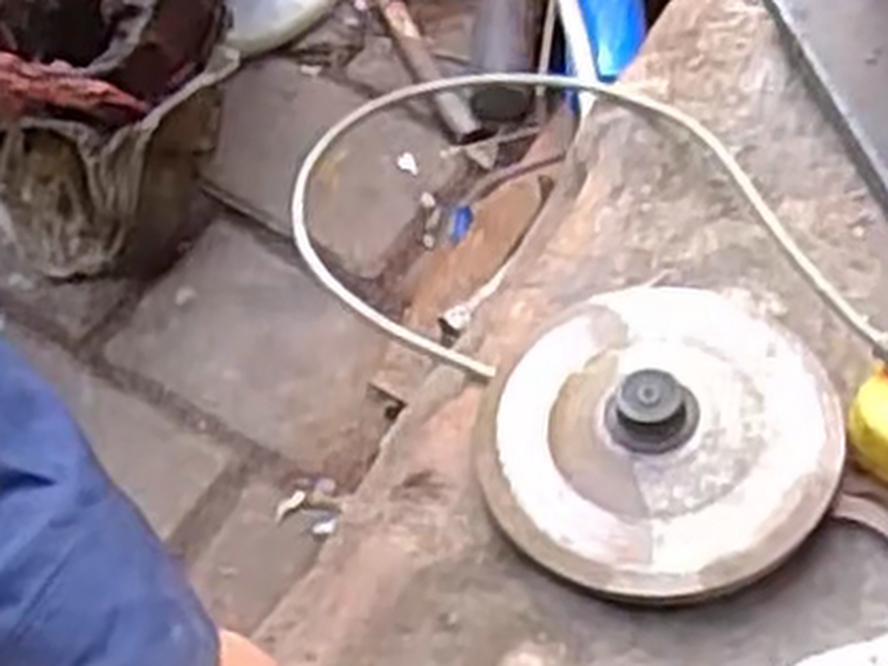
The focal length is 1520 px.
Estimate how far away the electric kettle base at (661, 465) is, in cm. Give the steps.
Endpoints: (474, 444), (845, 444)
Actual size ≈ 15.0 cm
Size in the image = 845 − 474 = 371 px
Distance from the camera = focal length × actual size / size in the image = 1520 × 15.0 / 371 = 61.5 cm
